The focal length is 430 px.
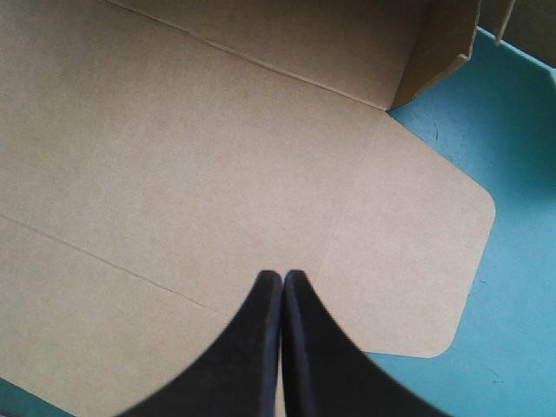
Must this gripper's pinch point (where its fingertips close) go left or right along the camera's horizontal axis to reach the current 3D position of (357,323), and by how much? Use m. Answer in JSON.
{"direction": "right", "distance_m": 0.054}

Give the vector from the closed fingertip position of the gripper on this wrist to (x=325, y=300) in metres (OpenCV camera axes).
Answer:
(0.032, 0.046, 0.176)

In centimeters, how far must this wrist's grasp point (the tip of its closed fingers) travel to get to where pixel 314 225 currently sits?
18.7

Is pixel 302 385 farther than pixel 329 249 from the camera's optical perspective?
No

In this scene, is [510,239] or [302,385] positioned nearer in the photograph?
[302,385]

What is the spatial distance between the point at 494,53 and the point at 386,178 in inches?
5.01

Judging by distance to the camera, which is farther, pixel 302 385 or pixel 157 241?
pixel 157 241

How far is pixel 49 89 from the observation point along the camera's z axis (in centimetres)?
33.1

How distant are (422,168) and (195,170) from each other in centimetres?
16.6

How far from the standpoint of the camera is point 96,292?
0.30 metres

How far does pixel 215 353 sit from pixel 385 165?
0.841 ft

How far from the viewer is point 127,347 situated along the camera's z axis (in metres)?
0.30

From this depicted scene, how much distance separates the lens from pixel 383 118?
319 mm

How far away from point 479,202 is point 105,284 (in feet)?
0.89

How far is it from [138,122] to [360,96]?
0.17 m

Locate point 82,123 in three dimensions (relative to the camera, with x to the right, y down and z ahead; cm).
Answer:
(-14.7, -4.9, 32.6)

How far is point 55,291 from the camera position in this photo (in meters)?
0.30

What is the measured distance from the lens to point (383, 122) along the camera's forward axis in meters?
0.32

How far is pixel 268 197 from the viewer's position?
12.27 inches

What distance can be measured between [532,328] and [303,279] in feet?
0.83

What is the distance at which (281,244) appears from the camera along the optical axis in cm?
30.5

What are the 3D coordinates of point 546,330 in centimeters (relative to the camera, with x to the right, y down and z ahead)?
(18.0, 9.5, 29.0)

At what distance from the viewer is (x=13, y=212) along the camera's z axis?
315 millimetres

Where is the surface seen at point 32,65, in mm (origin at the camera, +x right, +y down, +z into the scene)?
(-188, -95, 334)

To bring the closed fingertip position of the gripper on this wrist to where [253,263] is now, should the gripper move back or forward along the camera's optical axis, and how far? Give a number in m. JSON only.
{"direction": "forward", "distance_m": 0.182}
